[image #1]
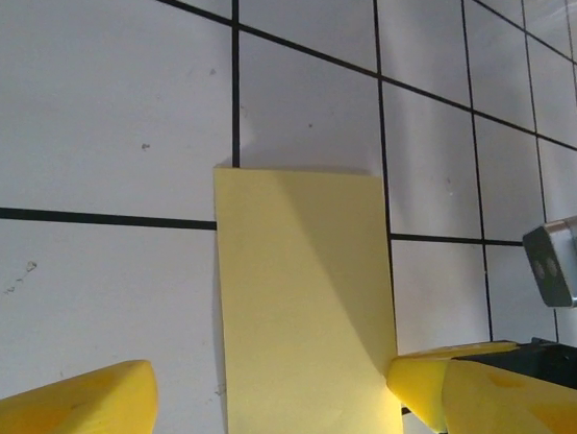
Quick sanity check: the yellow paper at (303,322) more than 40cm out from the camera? No
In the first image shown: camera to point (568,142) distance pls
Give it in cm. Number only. 40.8
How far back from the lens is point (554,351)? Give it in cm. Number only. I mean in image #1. 17.4
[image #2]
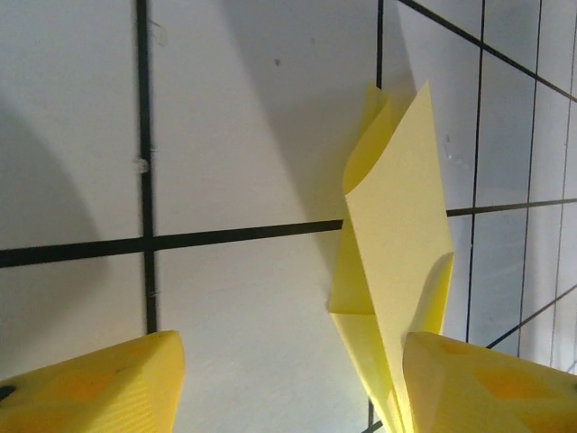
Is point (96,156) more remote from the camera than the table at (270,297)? No
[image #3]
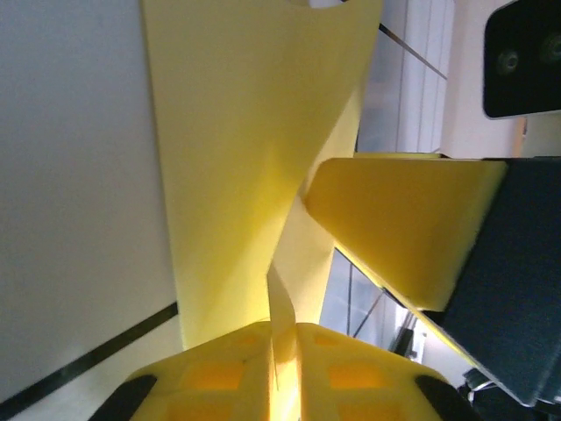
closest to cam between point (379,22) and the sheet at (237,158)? sheet at (237,158)
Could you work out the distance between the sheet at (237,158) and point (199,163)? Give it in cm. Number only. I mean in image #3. 1.6
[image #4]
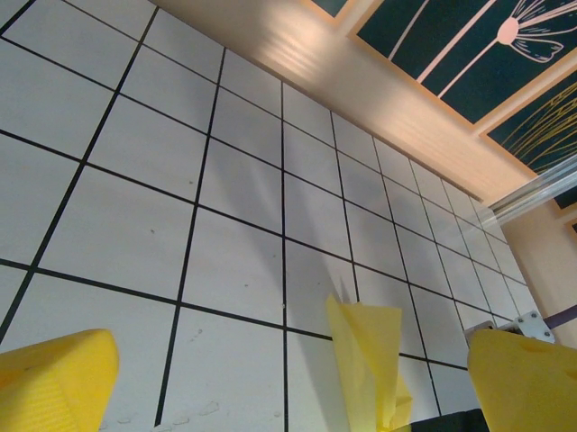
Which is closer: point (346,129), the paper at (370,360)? paper at (370,360)
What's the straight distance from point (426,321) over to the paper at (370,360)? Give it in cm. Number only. 18.2
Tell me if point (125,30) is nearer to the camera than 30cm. No
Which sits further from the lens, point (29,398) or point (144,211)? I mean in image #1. point (144,211)
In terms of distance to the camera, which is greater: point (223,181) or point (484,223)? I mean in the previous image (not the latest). point (223,181)
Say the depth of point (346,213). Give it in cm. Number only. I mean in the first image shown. 22.7
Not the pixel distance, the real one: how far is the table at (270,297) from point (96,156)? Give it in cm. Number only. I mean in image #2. 7.0
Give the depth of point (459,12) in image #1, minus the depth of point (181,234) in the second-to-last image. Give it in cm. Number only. 23.5
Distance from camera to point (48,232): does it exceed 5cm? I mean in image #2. Yes
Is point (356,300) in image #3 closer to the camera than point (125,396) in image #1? No
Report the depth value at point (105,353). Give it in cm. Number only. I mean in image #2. 7.7
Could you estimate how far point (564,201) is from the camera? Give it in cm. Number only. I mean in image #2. 35.2
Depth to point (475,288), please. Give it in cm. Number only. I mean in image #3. 7.0
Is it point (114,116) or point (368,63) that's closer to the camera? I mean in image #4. point (114,116)
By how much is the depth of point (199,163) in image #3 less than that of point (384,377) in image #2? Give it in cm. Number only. 7.9
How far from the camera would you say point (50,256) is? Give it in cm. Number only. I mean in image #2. 8.2
